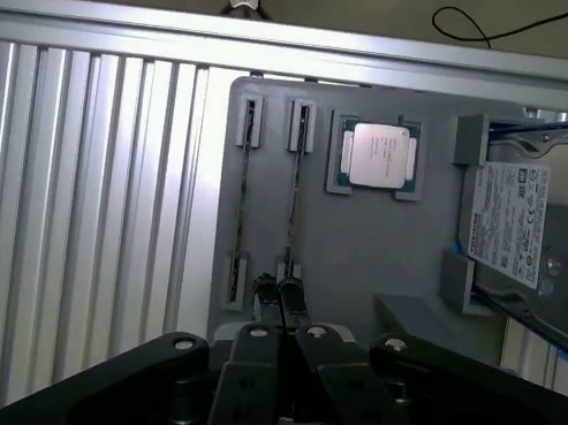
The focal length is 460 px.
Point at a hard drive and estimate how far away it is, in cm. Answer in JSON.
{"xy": [535, 203], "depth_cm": 22.6}
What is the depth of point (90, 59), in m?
0.331
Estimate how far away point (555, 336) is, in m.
0.204
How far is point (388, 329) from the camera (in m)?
0.318
